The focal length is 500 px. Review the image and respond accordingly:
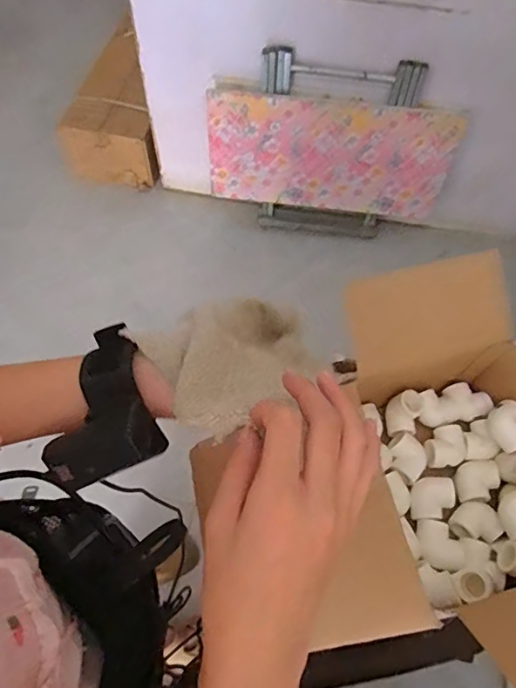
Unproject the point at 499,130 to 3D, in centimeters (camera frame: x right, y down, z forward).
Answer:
(61.3, -54.2, 127.7)

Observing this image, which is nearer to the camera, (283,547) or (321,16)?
(283,547)

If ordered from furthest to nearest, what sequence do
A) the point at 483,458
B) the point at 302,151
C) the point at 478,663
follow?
the point at 302,151 → the point at 478,663 → the point at 483,458

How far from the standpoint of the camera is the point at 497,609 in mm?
428

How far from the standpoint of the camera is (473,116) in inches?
48.50

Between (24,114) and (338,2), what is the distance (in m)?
1.485

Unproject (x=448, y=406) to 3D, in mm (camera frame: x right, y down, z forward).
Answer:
(235, 77, 623)

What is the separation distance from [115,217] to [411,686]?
1.531m

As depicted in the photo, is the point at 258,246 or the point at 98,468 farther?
the point at 258,246

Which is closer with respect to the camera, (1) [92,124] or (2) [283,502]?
(2) [283,502]

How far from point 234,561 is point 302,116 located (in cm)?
128.5

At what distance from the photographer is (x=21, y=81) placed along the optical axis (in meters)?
2.001

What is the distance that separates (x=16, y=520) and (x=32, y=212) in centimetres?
143.1

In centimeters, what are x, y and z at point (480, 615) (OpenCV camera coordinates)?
(18.9, 23.1, 42.8)

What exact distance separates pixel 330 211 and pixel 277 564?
56.38 inches

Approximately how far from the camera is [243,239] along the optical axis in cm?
167.6

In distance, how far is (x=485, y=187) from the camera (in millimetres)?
1430

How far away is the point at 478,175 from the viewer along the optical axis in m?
1.397

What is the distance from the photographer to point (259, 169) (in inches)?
56.43

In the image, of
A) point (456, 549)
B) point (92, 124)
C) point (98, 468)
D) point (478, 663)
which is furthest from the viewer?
point (92, 124)

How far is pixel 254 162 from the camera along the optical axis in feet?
4.654

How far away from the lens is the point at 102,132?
5.042 feet

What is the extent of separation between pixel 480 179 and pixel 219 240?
31.79 inches
